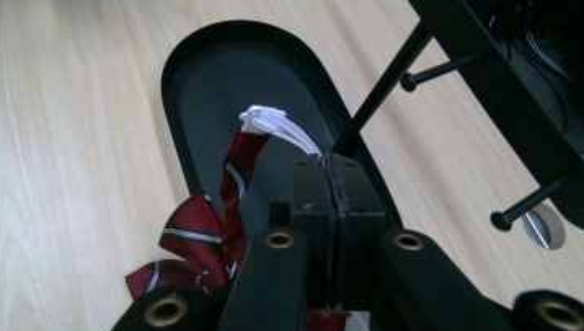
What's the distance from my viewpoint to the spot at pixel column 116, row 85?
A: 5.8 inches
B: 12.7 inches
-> B
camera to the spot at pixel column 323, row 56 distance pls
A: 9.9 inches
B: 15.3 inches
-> B
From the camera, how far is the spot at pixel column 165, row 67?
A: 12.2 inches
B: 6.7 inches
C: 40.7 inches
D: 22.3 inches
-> A
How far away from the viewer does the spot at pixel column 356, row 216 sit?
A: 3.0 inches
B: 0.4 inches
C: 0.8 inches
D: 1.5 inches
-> A
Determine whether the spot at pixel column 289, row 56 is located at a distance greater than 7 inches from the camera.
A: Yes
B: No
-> A
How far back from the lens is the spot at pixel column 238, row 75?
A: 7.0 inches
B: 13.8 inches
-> B
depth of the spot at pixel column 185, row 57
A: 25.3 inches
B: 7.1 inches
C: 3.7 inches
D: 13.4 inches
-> D
